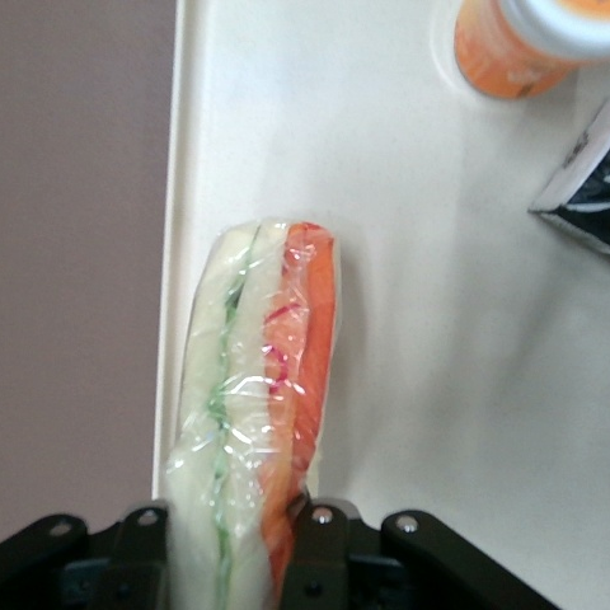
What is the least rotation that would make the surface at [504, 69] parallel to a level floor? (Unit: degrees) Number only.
87

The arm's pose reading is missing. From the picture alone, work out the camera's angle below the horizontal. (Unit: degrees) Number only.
77

